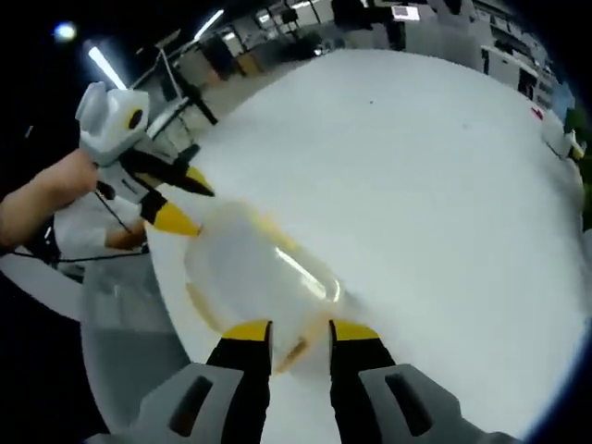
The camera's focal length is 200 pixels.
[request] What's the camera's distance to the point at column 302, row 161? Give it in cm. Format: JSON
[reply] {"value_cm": 32.2}
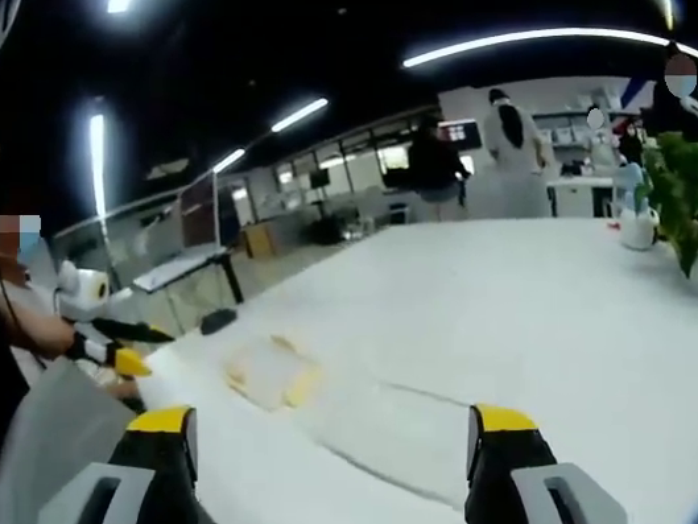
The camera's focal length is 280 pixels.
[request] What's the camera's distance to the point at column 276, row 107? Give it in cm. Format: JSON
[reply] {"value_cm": 402.6}
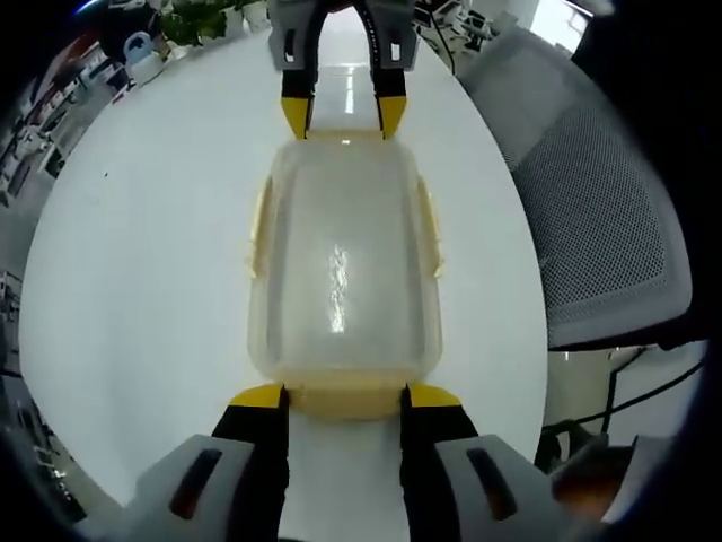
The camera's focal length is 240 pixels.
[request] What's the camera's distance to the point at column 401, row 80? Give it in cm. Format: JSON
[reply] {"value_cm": 13.4}
